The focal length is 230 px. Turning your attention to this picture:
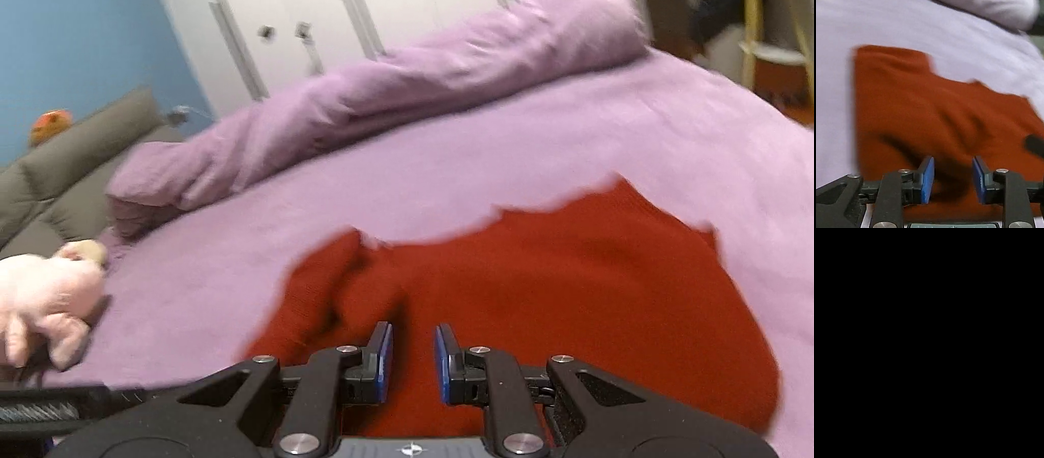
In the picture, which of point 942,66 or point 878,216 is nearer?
point 878,216

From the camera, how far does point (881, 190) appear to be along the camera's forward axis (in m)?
0.09

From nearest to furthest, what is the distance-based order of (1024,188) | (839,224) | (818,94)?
(839,224) < (1024,188) < (818,94)

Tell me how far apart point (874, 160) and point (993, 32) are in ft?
2.20

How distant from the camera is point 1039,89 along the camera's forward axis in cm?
57.3

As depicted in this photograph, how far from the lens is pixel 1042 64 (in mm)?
756

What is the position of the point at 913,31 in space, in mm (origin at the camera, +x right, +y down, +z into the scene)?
(-39, -181, 487)

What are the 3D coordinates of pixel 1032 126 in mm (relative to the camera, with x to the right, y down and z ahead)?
(191, 24, 406)

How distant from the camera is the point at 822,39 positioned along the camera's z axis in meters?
0.34

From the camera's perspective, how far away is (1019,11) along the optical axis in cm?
80.7

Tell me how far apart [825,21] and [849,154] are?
0.28 m

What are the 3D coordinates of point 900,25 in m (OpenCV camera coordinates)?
(-0.067, -0.197, 0.486)

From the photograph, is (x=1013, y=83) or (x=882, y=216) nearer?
(x=882, y=216)

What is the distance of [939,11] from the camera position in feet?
2.16

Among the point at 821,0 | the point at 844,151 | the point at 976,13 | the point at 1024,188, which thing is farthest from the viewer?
the point at 976,13

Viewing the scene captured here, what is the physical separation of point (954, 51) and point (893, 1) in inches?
9.18

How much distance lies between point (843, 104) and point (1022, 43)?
0.77m

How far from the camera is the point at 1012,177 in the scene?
9.5 cm

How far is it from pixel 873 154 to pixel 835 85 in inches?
4.81

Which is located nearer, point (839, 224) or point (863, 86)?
point (839, 224)

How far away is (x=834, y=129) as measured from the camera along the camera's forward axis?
0.25 m

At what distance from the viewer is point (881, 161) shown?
219 millimetres

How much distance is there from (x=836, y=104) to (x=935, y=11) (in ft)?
1.61
